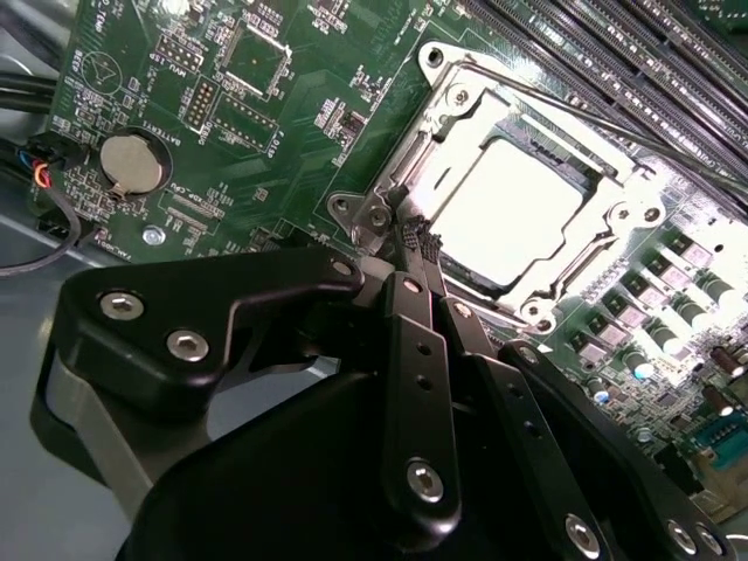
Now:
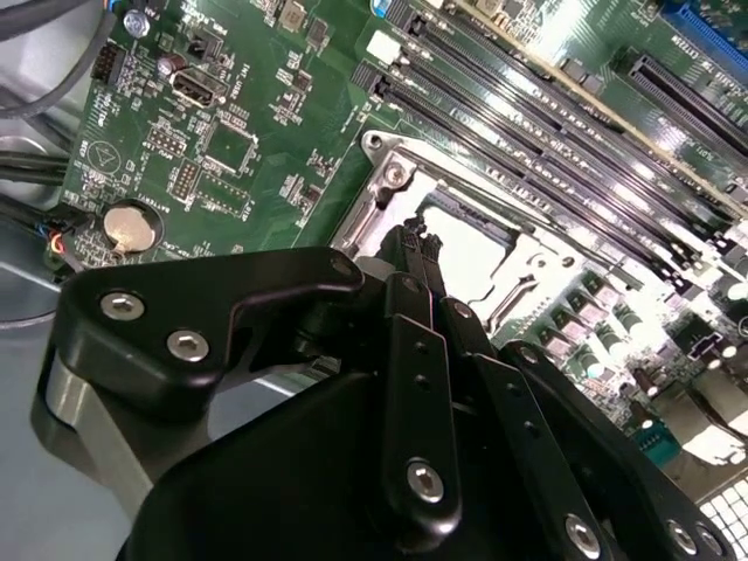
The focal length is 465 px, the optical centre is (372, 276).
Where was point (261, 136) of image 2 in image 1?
[295, 47]
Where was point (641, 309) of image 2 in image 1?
[729, 274]
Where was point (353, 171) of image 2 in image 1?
[406, 94]
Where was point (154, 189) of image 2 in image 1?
[163, 116]
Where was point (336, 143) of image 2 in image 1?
[386, 58]
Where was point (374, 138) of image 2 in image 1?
[433, 53]
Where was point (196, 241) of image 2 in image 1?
[212, 183]
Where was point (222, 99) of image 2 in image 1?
[250, 0]
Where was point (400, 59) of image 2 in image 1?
out of view
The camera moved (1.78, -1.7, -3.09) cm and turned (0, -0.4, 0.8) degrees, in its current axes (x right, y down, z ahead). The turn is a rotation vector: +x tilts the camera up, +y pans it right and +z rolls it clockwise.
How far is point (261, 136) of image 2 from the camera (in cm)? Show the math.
Same point in image 1: (295, 47)
Lens distortion: small
Corrected for the turn = (295, 47) rotated by (0, 0.4, -0.8) degrees = (295, 48)
Shift in y = 48 − 136 = -88 px
Pixels from centre = 48 − 276 = -228 px
Depth = (focal length × move down − pixels from centre × move ahead) ÷ shift = (465 × (-1.7) − (-228) × (-3.09)) ÷ (-88) = (-790.5 − 704.52) ÷ (-88) = -1495.02 ÷ (-88) = 17.0 cm
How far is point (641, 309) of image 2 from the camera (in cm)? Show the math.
Same point in image 1: (729, 274)
Lens distortion: small
Corrected for the turn = (729, 274) rotated by (0, 0.4, -0.8) degrees = (734, 269)
Shift in x = 734 − 641 = 93 px
Pixels from centre = 734 − 372 = 362 px
Depth = (focal length × move right − pixels from centre × move ahead) ÷ shift = (465 × 1.78 − 362 × (-3.09)) ÷ 93 = (827.7 − (-1118.58)) ÷ 93 = 1946.28 ÷ 93 = 20.9 cm
